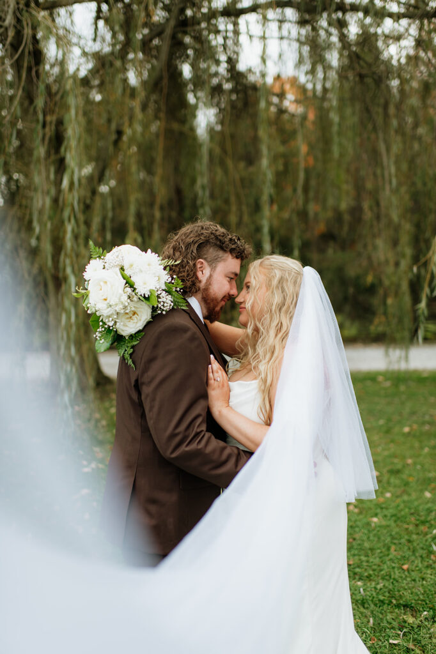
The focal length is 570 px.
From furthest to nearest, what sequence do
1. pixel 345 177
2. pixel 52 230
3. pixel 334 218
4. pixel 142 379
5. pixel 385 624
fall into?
pixel 334 218 → pixel 345 177 → pixel 52 230 → pixel 385 624 → pixel 142 379

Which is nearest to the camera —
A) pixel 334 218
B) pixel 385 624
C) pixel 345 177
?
pixel 385 624

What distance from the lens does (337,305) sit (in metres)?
12.0

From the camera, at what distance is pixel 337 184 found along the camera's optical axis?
488cm

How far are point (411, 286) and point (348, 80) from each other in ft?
11.6

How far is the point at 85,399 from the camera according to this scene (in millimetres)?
5348

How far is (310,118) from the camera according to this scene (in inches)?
192

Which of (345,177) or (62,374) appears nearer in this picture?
(62,374)

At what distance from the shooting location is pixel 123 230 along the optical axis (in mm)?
7035

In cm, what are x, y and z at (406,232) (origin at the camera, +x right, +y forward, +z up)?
(157, 475, 79)

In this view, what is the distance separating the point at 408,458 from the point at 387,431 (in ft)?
3.09

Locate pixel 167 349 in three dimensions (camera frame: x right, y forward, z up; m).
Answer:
(-0.15, 1.68, -0.07)

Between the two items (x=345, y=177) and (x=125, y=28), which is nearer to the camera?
(x=125, y=28)

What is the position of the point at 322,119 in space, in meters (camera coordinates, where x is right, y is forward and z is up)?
(0.88, 4.77, 1.74)

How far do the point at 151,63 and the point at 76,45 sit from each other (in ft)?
3.34

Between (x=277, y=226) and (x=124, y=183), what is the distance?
161 cm

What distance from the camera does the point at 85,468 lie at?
14.7 ft

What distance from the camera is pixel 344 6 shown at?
3.95m

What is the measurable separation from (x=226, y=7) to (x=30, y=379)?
3578 mm

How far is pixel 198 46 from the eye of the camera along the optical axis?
4047mm

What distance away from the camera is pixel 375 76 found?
14.3ft

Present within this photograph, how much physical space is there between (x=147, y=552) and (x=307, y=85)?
3678 millimetres

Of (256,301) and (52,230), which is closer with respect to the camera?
(256,301)
